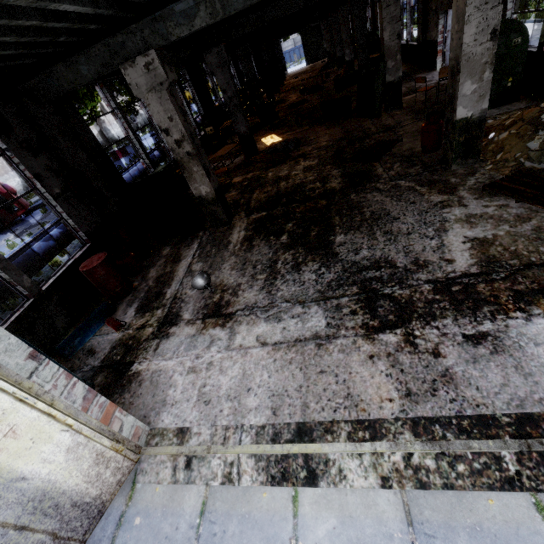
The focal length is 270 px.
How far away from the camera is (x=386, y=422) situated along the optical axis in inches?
112

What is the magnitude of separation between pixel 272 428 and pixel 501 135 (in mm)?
7536

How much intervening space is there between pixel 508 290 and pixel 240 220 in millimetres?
5915

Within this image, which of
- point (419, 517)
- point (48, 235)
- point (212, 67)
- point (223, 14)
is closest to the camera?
point (419, 517)

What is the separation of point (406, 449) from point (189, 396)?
275cm

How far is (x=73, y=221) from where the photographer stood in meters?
6.64

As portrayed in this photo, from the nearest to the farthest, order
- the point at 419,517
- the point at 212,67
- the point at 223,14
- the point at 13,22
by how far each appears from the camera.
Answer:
the point at 419,517
the point at 13,22
the point at 223,14
the point at 212,67

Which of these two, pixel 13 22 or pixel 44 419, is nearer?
pixel 44 419

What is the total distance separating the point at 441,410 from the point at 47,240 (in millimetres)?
10225

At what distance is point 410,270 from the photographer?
4.27 meters

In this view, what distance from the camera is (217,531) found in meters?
2.68

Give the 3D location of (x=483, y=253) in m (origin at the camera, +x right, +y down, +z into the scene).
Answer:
(3.17, -0.27, 4.08)

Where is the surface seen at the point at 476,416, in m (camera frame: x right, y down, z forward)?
(1.98, 1.40, 2.64)

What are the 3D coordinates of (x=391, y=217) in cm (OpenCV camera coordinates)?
(241, -111, 549)

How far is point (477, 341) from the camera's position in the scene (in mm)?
3162

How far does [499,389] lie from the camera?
2742 mm

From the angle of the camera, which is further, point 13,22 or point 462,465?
point 13,22

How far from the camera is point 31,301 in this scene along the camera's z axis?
17.9 feet

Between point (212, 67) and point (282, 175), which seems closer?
point (282, 175)

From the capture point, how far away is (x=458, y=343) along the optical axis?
321cm

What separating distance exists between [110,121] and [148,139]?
11.3 meters

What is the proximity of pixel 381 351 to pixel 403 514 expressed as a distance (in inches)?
61.4

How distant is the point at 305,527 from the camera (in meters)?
2.50
